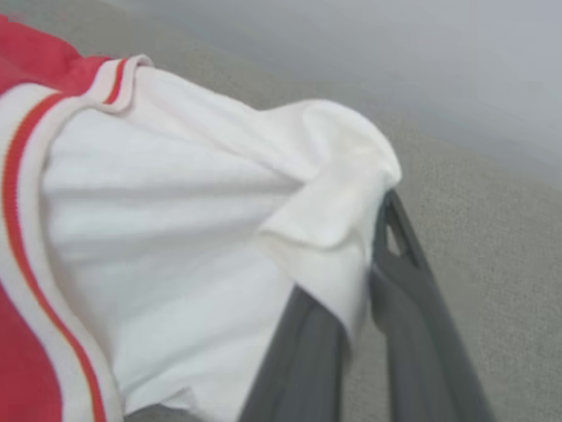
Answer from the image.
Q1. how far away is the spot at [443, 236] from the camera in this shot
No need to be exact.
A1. Roughly 0.33 meters.

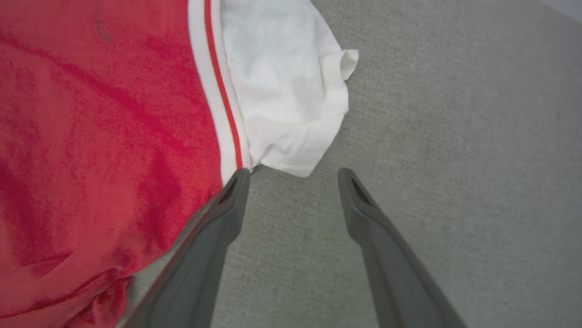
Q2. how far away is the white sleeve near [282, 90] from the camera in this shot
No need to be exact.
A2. Roughly 0.13 meters.

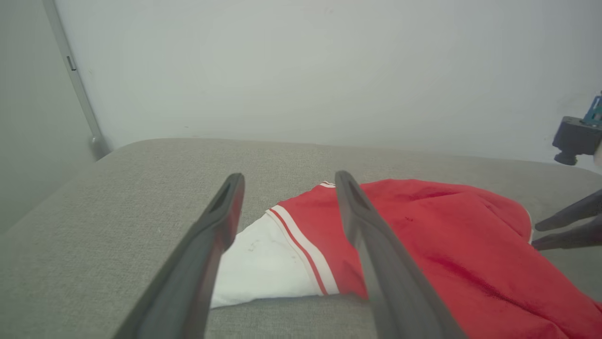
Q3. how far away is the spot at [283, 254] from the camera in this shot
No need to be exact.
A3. Roughly 0.22 meters.

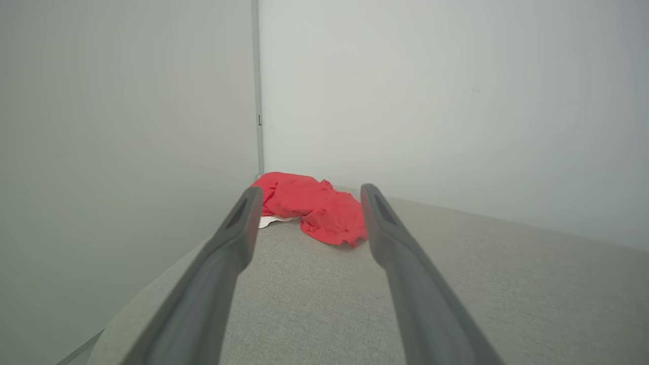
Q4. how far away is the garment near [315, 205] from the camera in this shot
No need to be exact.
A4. Roughly 0.43 meters.

